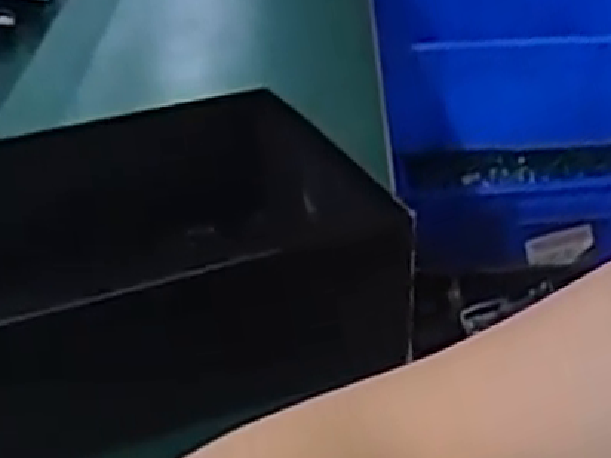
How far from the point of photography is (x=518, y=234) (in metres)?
1.241

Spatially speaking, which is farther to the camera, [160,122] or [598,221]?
[598,221]

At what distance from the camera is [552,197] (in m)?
1.224

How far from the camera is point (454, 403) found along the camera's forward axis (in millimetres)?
312

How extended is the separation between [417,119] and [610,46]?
234 millimetres

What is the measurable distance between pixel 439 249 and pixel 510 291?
0.327m

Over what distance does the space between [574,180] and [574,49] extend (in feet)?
0.463

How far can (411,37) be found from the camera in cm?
116.2

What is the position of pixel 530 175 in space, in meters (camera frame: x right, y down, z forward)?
(0.249, -0.059, 1.238)

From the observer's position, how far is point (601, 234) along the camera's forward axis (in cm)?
119.3

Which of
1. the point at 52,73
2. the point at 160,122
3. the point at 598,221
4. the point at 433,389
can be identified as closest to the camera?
the point at 433,389

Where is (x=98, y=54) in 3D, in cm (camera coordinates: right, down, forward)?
(-17.4, -14.7, 95.6)

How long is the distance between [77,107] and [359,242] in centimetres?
56.2

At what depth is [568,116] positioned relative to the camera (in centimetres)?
124.3

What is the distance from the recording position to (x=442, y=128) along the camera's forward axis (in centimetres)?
122.5

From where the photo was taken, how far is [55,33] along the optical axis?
92.7 cm

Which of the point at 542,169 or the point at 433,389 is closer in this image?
the point at 433,389

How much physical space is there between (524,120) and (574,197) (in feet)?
0.338

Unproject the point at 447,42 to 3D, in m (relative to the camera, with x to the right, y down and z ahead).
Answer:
(0.149, -0.196, 1.186)

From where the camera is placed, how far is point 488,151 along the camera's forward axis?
1256 millimetres

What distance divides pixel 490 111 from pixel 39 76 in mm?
499

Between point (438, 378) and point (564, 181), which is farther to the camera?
point (564, 181)

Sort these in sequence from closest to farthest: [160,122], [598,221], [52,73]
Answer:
1. [160,122]
2. [52,73]
3. [598,221]
